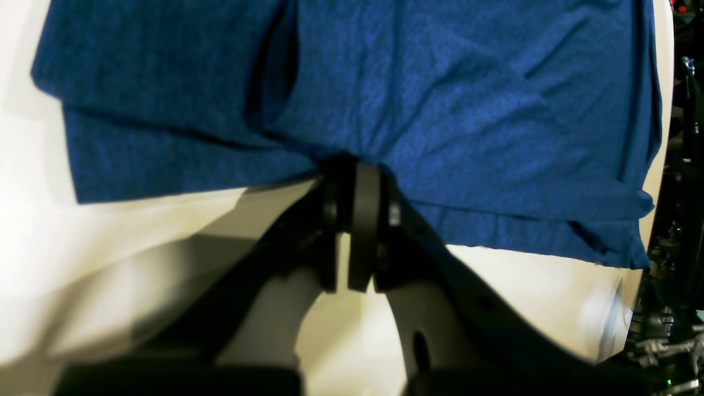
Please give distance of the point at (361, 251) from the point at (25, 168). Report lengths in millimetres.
95
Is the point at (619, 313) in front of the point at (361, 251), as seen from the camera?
no
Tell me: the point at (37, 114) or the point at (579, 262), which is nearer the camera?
point at (37, 114)
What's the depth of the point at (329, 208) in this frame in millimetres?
94
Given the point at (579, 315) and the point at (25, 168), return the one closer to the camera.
point at (25, 168)
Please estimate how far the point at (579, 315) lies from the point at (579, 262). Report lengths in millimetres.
81
